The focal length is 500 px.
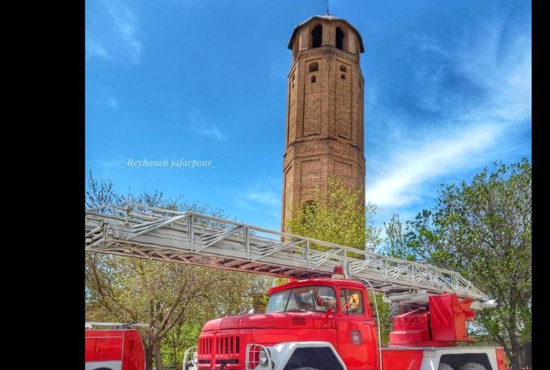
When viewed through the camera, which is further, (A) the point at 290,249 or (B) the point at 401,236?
(B) the point at 401,236

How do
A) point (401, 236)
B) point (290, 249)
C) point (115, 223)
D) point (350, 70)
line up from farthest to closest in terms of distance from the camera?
point (350, 70)
point (401, 236)
point (290, 249)
point (115, 223)

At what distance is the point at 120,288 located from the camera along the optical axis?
1663cm

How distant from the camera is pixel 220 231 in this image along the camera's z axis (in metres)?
7.96

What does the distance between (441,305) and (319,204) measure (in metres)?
16.0

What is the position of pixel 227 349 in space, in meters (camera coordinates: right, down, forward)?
(-0.68, 2.37, 7.23)

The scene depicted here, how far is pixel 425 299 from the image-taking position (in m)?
10.6

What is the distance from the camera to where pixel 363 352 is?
26.2 ft

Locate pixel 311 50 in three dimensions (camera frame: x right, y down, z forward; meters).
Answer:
(2.29, -8.40, 31.71)

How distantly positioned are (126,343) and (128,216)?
359 inches

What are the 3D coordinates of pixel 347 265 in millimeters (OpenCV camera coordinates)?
(1410, 1557, 9648)

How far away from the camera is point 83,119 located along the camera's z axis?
289 cm

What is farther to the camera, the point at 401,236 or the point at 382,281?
the point at 401,236

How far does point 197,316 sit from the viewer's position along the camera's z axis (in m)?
16.1

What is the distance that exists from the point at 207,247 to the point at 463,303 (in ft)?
19.7

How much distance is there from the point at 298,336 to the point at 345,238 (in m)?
14.6

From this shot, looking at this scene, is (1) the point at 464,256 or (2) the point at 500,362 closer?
(2) the point at 500,362

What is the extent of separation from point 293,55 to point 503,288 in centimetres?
2302

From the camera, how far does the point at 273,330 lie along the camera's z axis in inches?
279

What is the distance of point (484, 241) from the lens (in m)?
15.6

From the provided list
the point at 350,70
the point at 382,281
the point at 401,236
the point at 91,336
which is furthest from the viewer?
the point at 350,70

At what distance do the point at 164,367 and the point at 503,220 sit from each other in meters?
13.4

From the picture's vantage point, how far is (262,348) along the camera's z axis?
665 cm
